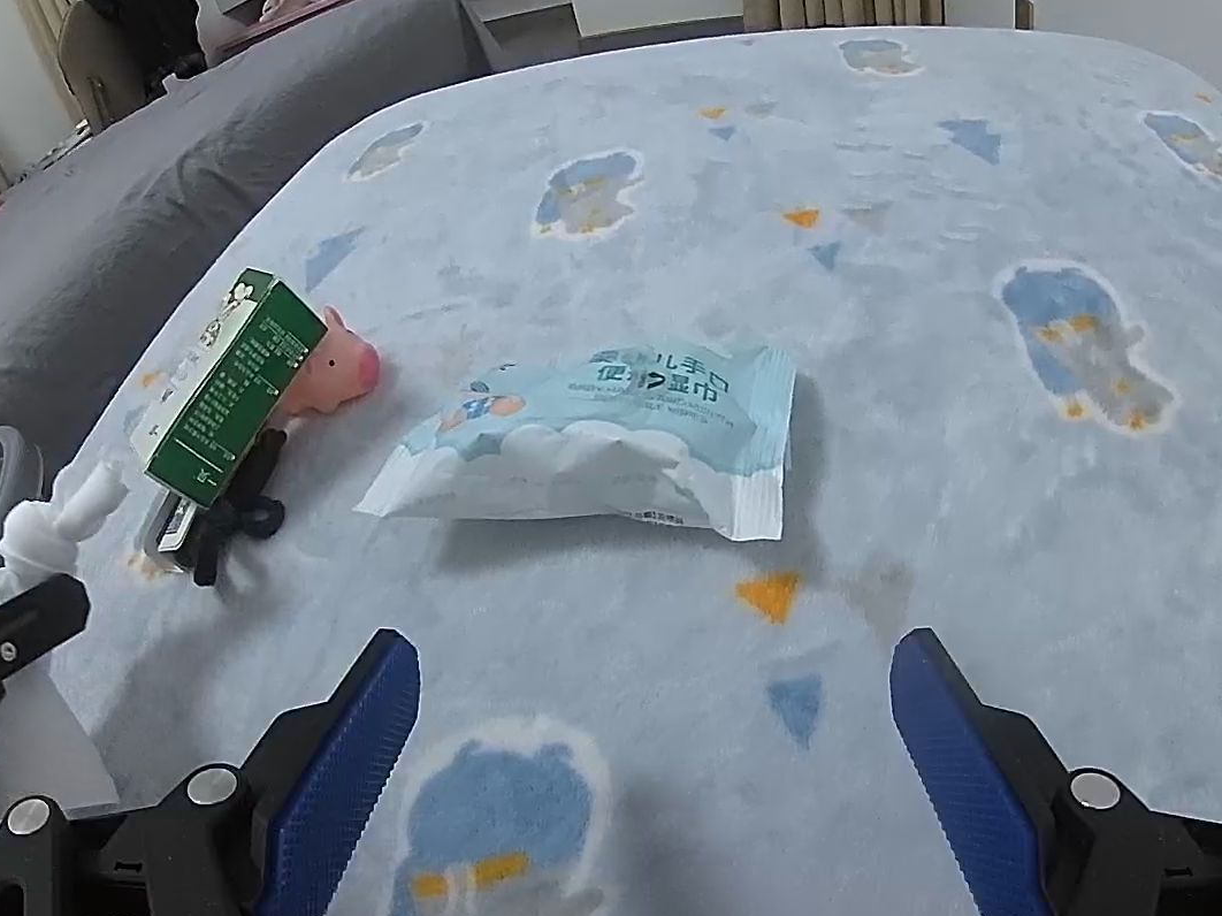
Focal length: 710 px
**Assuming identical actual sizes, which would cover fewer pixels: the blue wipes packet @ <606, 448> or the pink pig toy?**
the pink pig toy

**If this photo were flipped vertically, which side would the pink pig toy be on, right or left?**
left

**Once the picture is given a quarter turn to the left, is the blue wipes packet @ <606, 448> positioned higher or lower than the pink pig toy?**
higher

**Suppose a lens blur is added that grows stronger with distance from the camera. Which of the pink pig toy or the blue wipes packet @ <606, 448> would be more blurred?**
the pink pig toy

